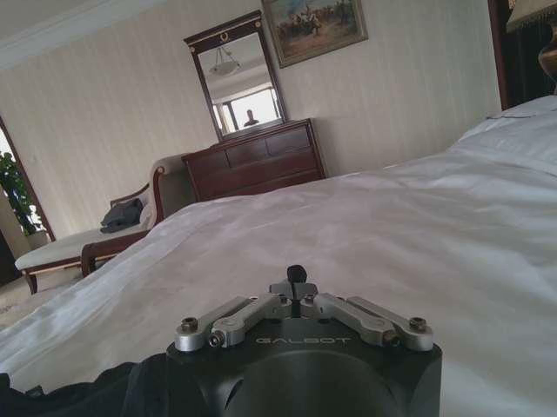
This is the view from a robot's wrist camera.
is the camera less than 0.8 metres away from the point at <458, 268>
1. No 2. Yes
2

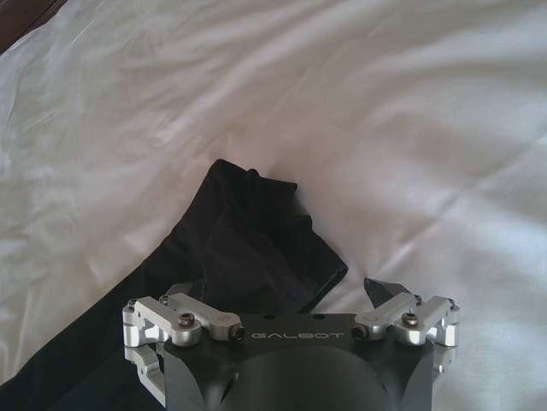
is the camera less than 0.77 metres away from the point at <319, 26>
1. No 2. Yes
2

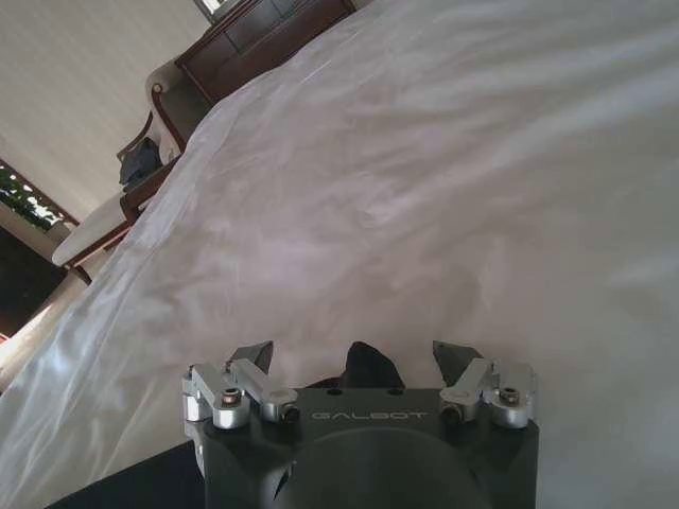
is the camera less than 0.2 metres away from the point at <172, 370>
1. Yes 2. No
2

